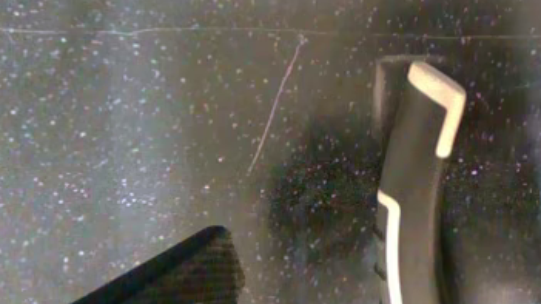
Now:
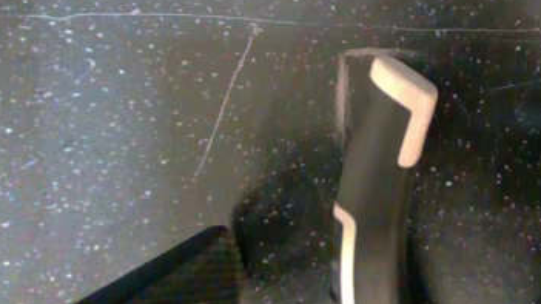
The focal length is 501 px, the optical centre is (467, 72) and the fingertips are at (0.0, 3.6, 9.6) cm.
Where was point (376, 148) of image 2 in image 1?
[416, 142]
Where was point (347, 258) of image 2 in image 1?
[392, 238]
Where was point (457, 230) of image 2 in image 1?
[482, 214]
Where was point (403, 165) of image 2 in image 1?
[440, 156]
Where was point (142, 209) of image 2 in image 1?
[202, 202]
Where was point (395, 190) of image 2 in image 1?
[432, 178]
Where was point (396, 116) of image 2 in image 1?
[434, 113]
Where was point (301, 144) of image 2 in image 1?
[343, 140]
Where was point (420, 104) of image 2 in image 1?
[453, 101]
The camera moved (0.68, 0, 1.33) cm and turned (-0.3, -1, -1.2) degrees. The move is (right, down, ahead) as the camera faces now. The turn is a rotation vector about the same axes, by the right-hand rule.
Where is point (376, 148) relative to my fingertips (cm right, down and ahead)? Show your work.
Match in image 1: (416, 142)
Lens distortion: small
Without the rotation = (416, 142) rotated by (0.3, 1, 1.2) degrees = (423, 138)
Disparity in x = 423 - 376 = 47 px
Pixels from centre = 423 - 467 = -44 px
Depth = (focal length * move right - pixels from centre * move ahead) / disparity = (501 * 0.68 - (-44) * 1.33) / 47 = (340.68 - (-58.52)) / 47 = 399.2 / 47 = 8.5 cm
Right of the camera = (x - centre x) * depth / focal length = (376 - 467) * 8.5 / 501 = -1.5 cm
Down from the camera = (y - centre y) * depth / focal length = (148 - 72) * 8.5 / 501 = 1.3 cm
From the fingertips = (right, down, depth) - fingertips = (-1.5, 1.3, 8.5) - (0.0, 3.6, 9.6) = (-1.5, -2.3, -1.1) cm
Between the fingers? no
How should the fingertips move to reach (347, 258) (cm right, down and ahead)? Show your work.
Match in image 1: (392, 238)
Lens distortion: small
Without the rotation = (392, 238) rotated by (0.3, 1, 1.2) degrees = (398, 233)
Disparity in x = 398 - 347 = 51 px
Pixels from centre = 398 - 467 = -69 px
Depth = (focal length * move right - pixels from centre * move ahead) / disparity = (501 * 0.68 - (-69) * 1.33) / 51 = (340.68 - (-91.77)) / 51 = 432.45 / 51 = 8.5 cm
Right of the camera = (x - centre x) * depth / focal length = (347 - 467) * 8.5 / 501 = -2.0 cm
Down from the camera = (y - centre y) * depth / focal length = (258 - 72) * 8.5 / 501 = 3.2 cm
From the fingertips = (right, down, depth) - fingertips = (-2.0, 3.2, 8.5) - (0.0, 3.6, 9.6) = (-2.0, -0.4, -1.1) cm
Between the fingers? yes
